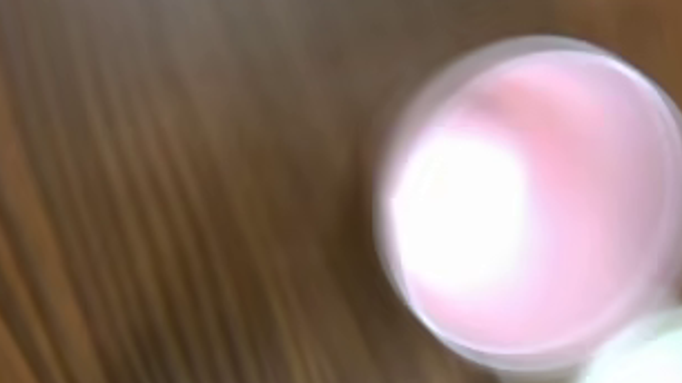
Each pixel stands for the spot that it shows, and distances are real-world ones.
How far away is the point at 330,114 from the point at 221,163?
0.129 feet

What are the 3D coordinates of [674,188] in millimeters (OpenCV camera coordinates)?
(124, -1, 264)

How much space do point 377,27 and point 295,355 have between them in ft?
0.382

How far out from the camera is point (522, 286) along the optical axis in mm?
262

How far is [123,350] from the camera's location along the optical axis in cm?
24.9

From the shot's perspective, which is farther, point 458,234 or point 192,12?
point 458,234

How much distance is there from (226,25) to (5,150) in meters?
0.079

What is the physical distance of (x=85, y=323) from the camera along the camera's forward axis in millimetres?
245

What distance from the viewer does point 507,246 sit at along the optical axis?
259mm

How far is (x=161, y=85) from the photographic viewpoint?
0.767ft

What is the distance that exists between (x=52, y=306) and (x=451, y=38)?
0.159 metres

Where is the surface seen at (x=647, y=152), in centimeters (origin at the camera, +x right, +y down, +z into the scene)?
(11.1, -1.4, 25.9)

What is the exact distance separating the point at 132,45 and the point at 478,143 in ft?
0.383

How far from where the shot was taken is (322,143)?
243 millimetres

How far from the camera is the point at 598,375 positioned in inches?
7.57

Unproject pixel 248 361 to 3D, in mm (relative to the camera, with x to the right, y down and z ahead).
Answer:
(-33, 61, 255)

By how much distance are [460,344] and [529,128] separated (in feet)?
0.271

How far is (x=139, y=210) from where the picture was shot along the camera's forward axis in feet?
0.788

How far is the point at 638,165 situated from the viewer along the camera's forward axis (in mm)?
259

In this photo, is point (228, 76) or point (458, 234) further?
point (458, 234)
